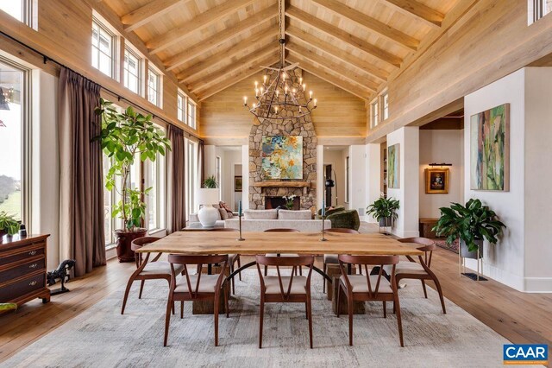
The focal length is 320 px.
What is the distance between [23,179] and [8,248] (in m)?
1.26

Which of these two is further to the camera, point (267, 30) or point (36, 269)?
point (267, 30)

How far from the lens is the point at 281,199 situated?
36.2 feet

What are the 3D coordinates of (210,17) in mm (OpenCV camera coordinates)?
(-1312, -3300, 6336)

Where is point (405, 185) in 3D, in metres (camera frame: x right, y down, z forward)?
(2.88, 0.03, 7.08)

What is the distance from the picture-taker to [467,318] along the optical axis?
2998 millimetres

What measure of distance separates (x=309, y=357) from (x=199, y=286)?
1.02 metres

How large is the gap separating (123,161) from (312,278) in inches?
133

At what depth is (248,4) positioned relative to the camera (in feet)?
21.1

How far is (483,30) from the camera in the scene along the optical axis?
438cm

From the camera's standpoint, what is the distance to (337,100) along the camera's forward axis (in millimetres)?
10852

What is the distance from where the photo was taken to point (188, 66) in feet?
27.5

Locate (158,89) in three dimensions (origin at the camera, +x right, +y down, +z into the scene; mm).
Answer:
(-2775, -2226, 7512)

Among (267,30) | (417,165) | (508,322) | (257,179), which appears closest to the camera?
(508,322)

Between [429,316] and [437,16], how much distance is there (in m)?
4.98

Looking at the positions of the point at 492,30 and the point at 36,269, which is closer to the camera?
the point at 36,269

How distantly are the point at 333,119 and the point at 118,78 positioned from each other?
7121 millimetres

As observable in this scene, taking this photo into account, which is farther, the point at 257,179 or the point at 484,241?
the point at 257,179

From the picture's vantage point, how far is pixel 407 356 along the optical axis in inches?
92.6

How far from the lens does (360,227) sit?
9352 millimetres

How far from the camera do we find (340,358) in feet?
7.62

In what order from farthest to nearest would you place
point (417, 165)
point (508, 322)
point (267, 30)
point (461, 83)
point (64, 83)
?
point (267, 30) > point (417, 165) > point (461, 83) > point (64, 83) > point (508, 322)

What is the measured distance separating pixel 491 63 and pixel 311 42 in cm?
506
